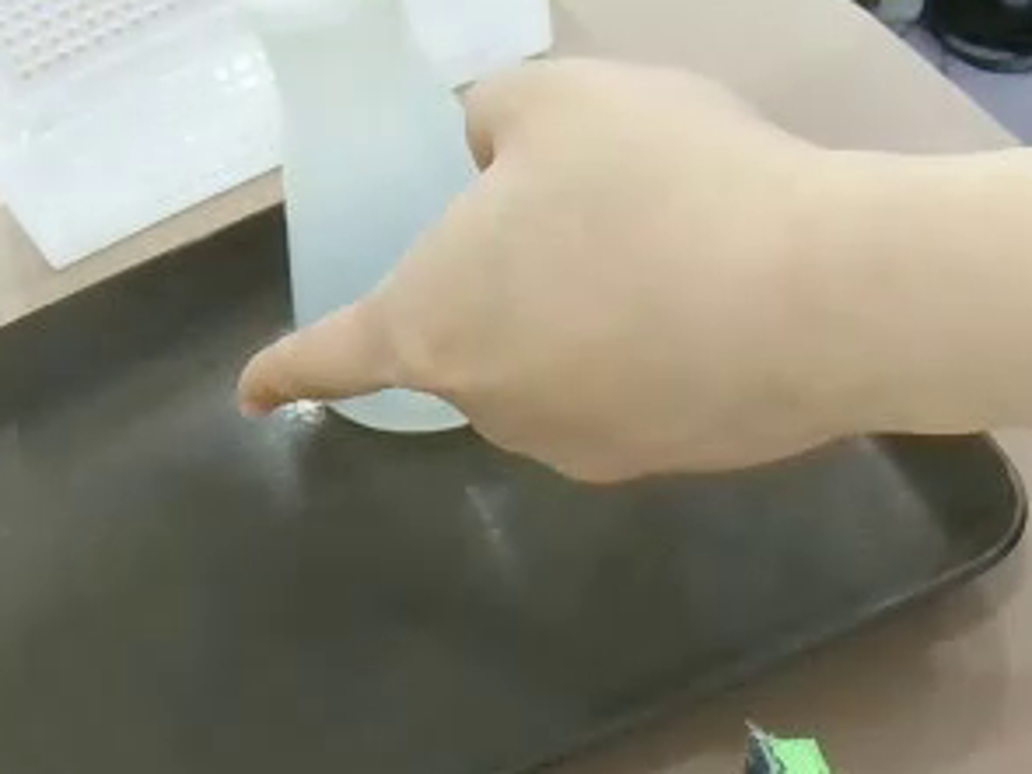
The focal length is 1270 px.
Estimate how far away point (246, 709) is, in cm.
40.7
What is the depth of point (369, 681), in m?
0.399
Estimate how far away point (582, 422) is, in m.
0.269
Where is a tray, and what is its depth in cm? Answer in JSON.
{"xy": [225, 639], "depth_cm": 42.7}
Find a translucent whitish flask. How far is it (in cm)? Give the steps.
Location: (372, 120)
Endpoints: (284, 124), (449, 90)
Apparent size = √((449 − 284)² + (124 − 90)²) = 168 px
True size ≈ 5.3 cm
Distance from the camera = focal length × true size ÷ apparent size = 1270 × 5.3 ÷ 168 = 40.1 cm
